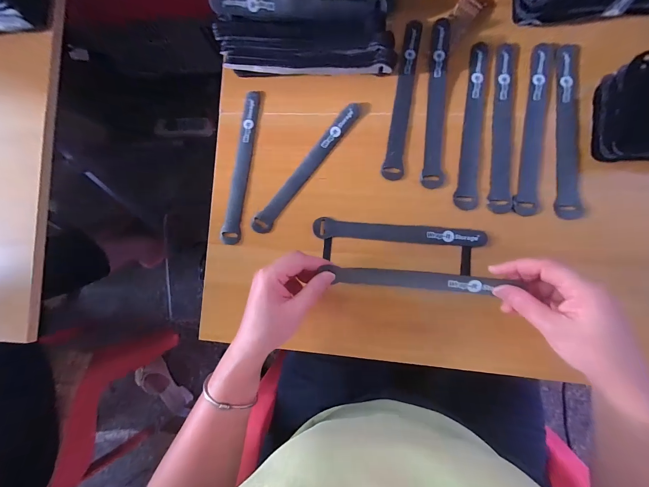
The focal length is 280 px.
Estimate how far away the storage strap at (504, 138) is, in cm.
33.2
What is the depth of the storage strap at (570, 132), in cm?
31.9
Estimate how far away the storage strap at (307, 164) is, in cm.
35.2
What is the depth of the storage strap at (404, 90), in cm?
34.7
